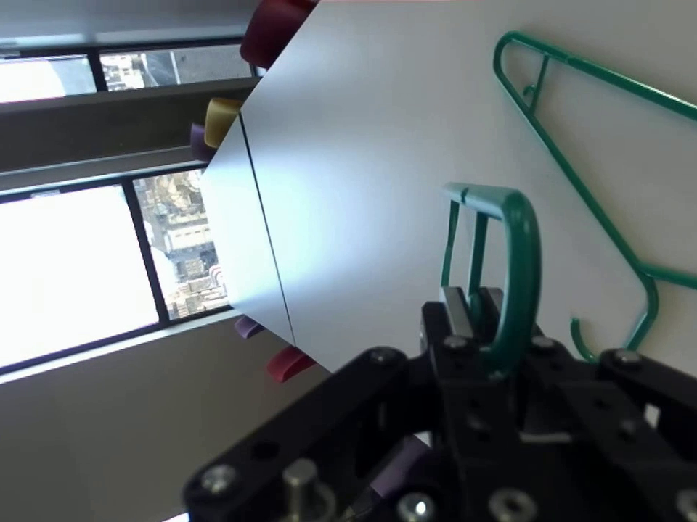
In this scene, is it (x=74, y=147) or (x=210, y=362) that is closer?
(x=74, y=147)

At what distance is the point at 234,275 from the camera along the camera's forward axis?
2.459 m

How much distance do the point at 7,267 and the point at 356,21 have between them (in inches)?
126.54

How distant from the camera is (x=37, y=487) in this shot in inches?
119.50

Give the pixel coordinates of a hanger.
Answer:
(523, 253)

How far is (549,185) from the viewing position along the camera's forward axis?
1.431ft

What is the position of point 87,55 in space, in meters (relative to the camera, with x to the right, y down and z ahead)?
(-1.584, -1.255, 3.112)

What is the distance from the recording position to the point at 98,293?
130.51 inches

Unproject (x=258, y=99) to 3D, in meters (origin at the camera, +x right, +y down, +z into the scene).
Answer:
(-0.222, -0.404, 1.256)

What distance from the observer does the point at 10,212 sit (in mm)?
3088

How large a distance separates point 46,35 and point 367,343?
291.6 cm

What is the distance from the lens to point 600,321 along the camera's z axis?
0.420 metres

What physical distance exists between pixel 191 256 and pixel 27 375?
1164mm

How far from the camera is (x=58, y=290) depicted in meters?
3.235

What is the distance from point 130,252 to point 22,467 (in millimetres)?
1391

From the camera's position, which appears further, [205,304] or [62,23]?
[205,304]

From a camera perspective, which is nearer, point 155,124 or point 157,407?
point 155,124

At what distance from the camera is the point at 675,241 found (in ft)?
1.113
